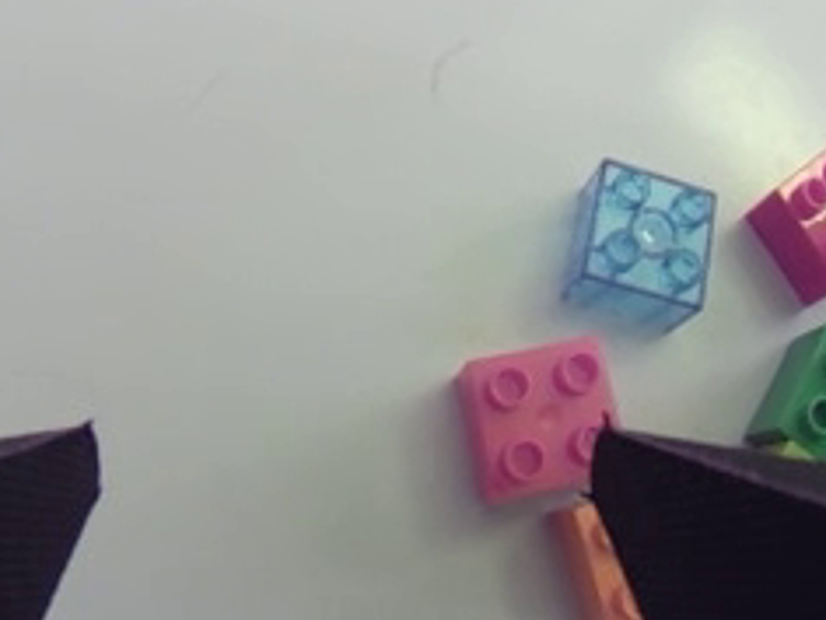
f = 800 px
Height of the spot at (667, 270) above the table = 2 cm
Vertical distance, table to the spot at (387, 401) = 0 cm
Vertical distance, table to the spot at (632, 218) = 2 cm
